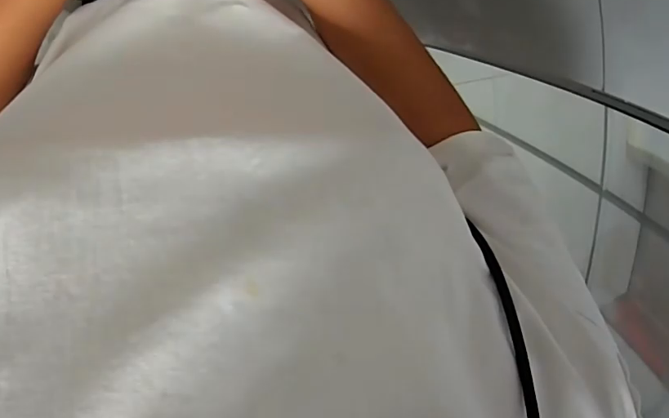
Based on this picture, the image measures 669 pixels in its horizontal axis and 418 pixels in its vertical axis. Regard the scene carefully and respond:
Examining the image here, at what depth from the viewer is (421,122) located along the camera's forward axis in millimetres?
386

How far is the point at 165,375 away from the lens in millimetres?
171

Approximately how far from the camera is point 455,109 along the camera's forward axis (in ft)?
1.33

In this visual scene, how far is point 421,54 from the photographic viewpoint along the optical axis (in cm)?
38.6

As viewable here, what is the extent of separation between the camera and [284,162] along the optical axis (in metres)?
0.24

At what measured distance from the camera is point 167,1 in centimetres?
32.2

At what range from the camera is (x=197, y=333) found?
182mm

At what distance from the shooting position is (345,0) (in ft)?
1.14

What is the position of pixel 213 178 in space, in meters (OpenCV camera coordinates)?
(-0.056, -0.014, 0.226)

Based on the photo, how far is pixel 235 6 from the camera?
33.1 cm
